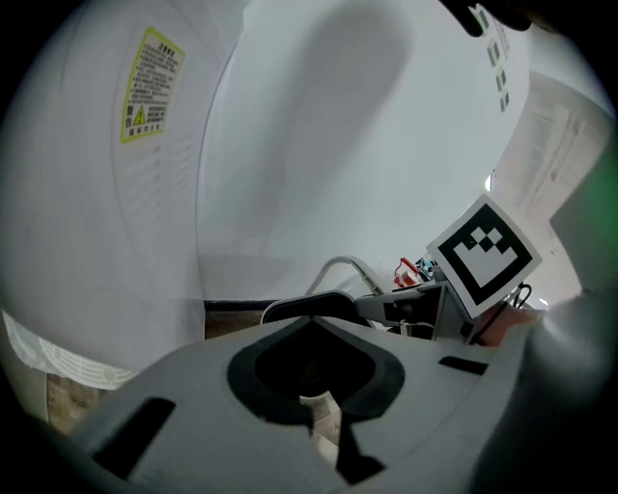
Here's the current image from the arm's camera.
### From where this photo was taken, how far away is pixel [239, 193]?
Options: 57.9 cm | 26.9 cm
26.9 cm

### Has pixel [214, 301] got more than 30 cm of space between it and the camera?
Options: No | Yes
Yes

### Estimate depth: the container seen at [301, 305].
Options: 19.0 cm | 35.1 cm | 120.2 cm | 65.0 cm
19.0 cm

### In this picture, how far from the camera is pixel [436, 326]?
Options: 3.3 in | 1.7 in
3.3 in

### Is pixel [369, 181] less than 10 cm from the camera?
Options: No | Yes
No

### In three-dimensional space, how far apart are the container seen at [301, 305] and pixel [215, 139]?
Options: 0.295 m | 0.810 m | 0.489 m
0.295 m

